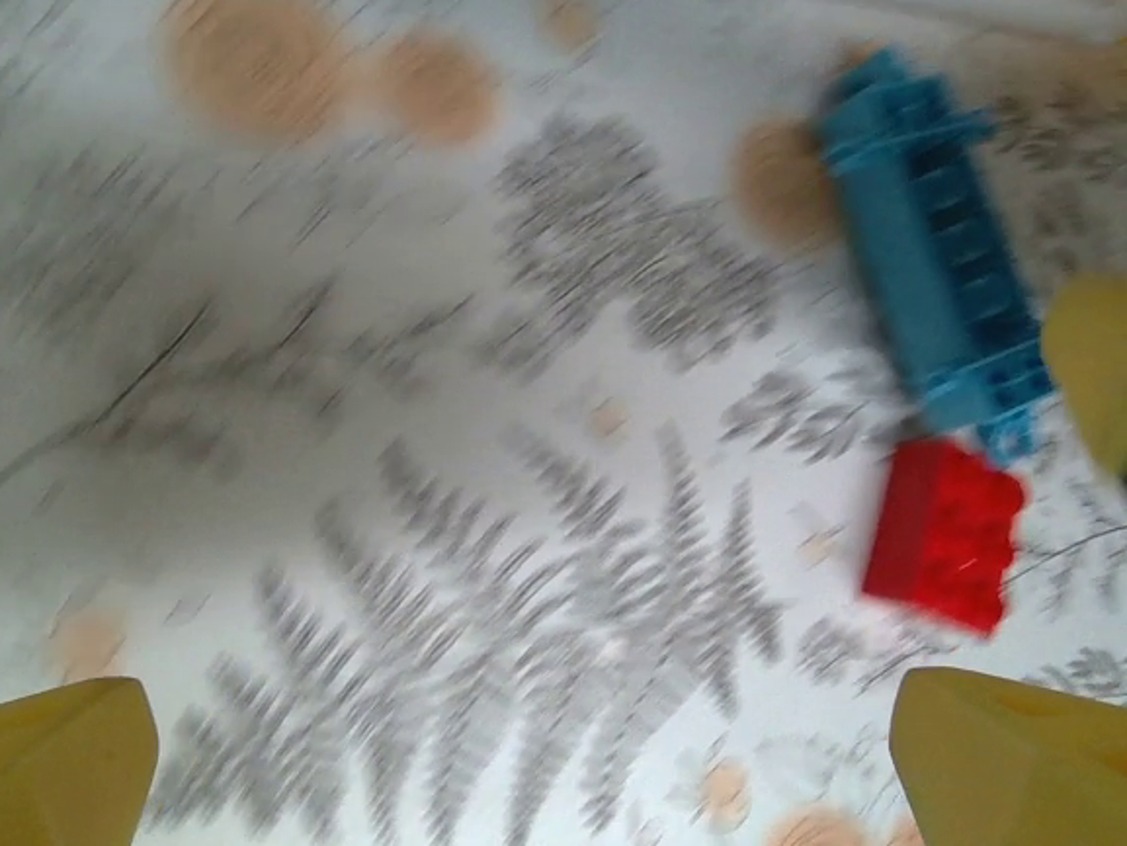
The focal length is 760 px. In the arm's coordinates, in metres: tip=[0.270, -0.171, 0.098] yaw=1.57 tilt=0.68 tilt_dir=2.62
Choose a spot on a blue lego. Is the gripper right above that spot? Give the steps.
Blue lego: pixel (928, 243)
Spot straight below the gripper: (384, 628)
Gap right in the image ≈ 0.140 m
Gap up in the image ≈ 0.095 m
Image right, in the arm's axes = (cos(yaw), sin(yaw)) = (cos(1.57), sin(1.57)) = (0.001, 1.000)
Image up, in the arm's axes = (-sin(yaw), cos(yaw)) = (-1.000, 0.001)
Move = gap right × image right + gap up × image up = 0.140 × (0.001, 1.000) + 0.095 × (-1.000, 0.001) = (-0.095, 0.140) m
New position = tip + move = (0.270, -0.171) + (-0.095, 0.140) = (0.175, -0.031) m
Distance to move = √((-0.095)² + 0.140²) = 0.169 m
Lined up (within 0.02 m)? 0.169 ≥ 0.02, so no
